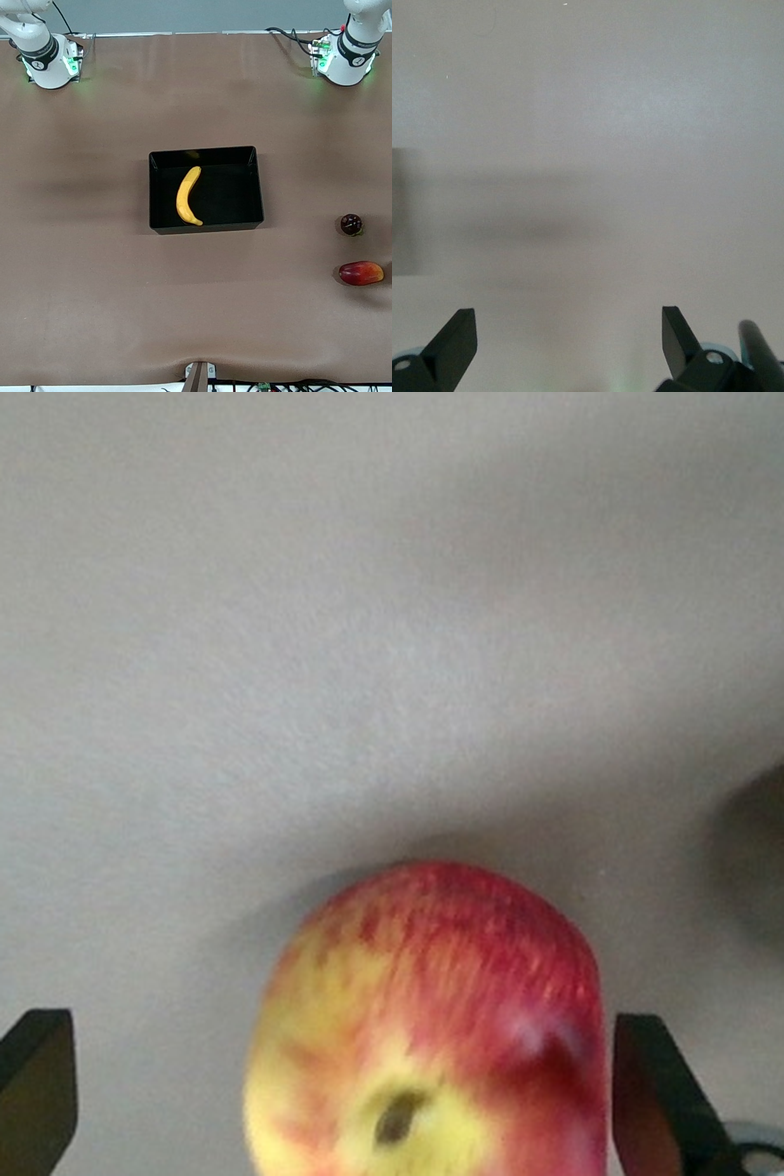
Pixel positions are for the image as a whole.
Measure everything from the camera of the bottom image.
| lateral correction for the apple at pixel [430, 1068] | right 0.015 meters |
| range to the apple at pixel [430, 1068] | 0.149 meters |
